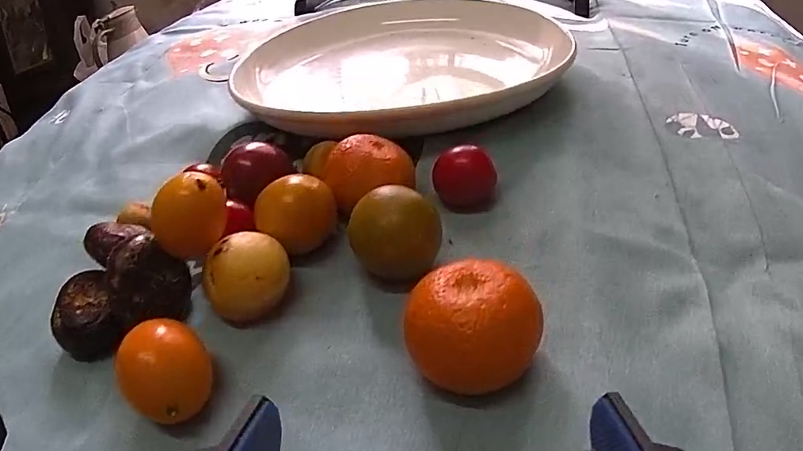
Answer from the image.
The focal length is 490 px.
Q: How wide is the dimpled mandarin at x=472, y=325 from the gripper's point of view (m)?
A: Edge to edge, the dimpled mandarin at x=472, y=325 spans 0.045 meters.
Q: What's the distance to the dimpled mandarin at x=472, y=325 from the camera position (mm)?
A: Along the camera's viewing axis, the dimpled mandarin at x=472, y=325 is 144 millimeters out.
